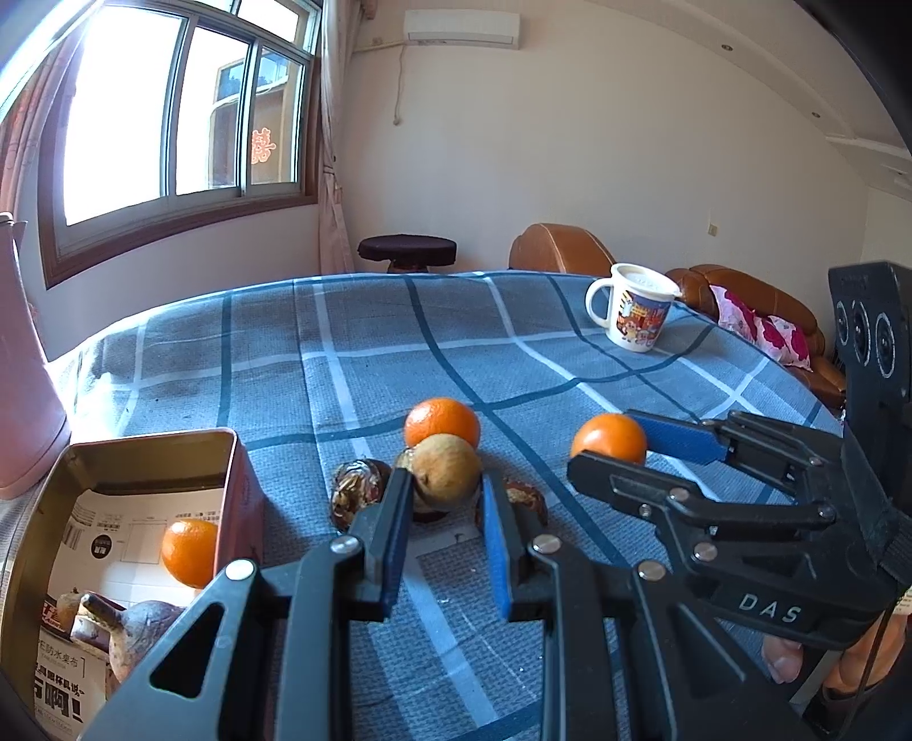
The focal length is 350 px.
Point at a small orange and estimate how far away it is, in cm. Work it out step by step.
Position in the image: (438, 415)
Opposite edges: (405, 422), (479, 422)
Apparent span = 479 - 405 = 74 px
Real span ≈ 4.5 cm
Distance = focal length × real span / apparent span = 350 × 4.5 / 74 = 21.3 cm
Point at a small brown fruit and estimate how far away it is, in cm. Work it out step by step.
Position in the image: (444, 461)
Opposite edges: (427, 438), (463, 502)
Apparent span = √((463 - 427)² + (502 - 438)²) = 73 px
Real span ≈ 2.6 cm
Distance = focal length × real span / apparent span = 350 × 2.6 / 73 = 12.5 cm
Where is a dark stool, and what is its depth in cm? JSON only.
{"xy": [410, 253], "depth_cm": 188.1}
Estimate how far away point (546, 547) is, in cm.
7.7
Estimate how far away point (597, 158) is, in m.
1.883
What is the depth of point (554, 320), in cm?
43.4
